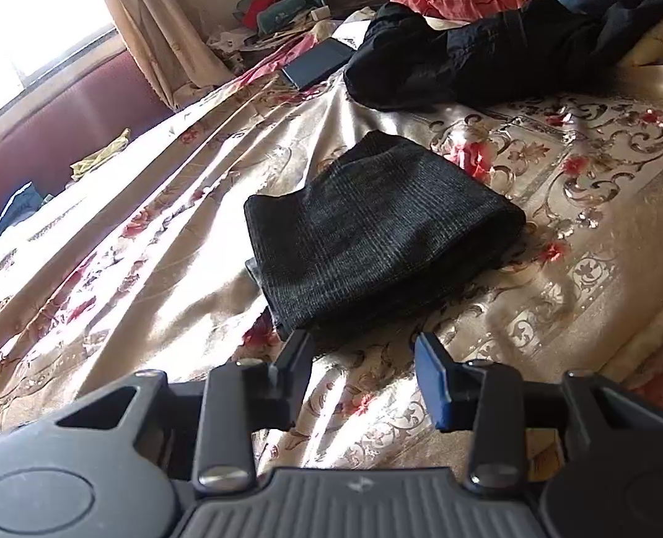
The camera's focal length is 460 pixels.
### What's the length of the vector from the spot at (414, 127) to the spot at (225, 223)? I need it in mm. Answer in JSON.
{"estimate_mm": 258}

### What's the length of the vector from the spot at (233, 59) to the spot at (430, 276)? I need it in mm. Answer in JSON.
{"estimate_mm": 2005}

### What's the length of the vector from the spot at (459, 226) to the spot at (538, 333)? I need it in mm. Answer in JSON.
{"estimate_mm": 102}

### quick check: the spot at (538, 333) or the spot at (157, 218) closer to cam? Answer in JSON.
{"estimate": "spot at (538, 333)"}

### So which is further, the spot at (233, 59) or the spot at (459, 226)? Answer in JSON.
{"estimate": "spot at (233, 59)"}

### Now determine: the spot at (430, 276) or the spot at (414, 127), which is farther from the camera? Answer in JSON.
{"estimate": "spot at (414, 127)"}

